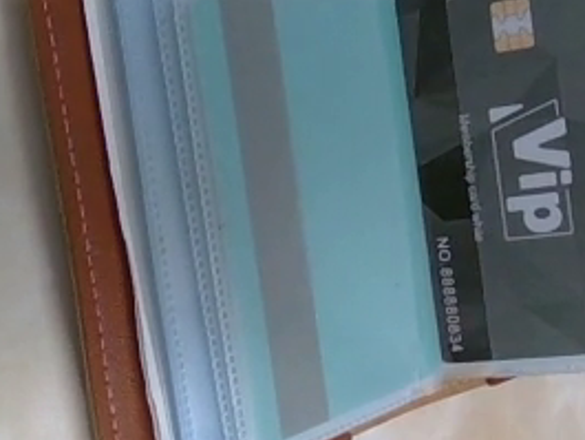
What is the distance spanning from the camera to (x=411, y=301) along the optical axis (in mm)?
195

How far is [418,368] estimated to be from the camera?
0.195 m

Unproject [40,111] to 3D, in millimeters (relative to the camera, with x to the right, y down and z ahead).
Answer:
(-44, -19, 153)

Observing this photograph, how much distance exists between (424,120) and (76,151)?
0.082 m

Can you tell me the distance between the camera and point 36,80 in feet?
0.503

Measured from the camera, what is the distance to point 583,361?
19.4 centimetres

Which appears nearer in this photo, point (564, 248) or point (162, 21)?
point (162, 21)

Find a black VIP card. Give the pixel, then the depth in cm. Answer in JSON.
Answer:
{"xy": [559, 173], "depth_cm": 18.9}

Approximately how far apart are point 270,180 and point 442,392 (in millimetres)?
77

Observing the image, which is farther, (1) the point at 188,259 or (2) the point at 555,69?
(2) the point at 555,69

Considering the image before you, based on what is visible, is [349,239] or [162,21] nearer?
[162,21]

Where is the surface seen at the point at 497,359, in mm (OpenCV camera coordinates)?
(47, 32, 200)

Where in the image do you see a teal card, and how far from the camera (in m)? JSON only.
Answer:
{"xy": [349, 195], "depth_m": 0.182}

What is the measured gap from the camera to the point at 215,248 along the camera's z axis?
6.29 inches

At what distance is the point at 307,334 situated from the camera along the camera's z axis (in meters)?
0.174

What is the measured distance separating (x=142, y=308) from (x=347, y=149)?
0.057 meters

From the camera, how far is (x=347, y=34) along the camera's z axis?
0.602 ft

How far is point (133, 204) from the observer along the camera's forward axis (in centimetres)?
14.9
